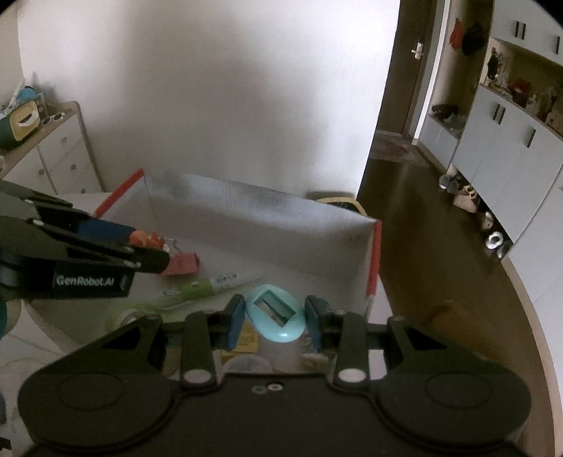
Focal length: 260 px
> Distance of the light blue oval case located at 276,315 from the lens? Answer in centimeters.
14.7 centimeters
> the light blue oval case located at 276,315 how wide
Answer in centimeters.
2.9 centimeters
